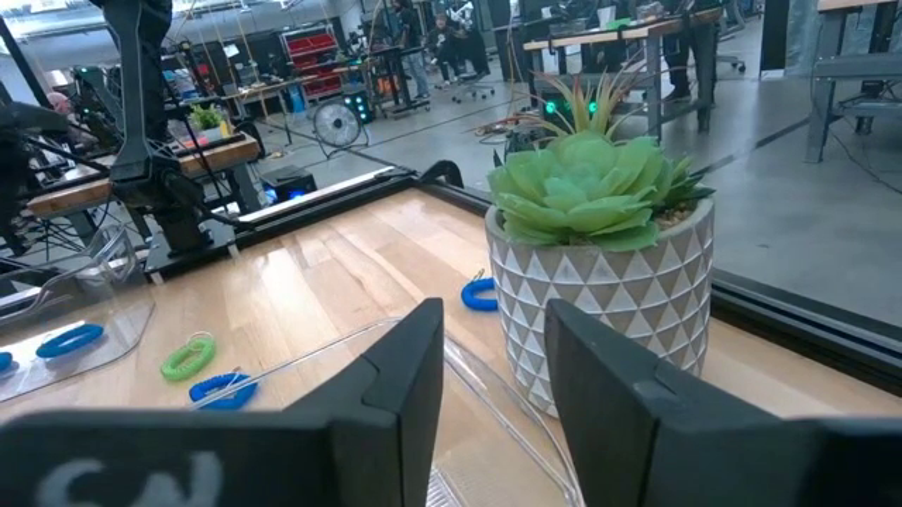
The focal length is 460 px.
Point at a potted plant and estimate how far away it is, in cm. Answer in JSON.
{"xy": [599, 218], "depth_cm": 21.1}
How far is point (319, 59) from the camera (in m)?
4.103
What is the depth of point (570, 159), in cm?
25.0
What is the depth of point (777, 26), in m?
3.655
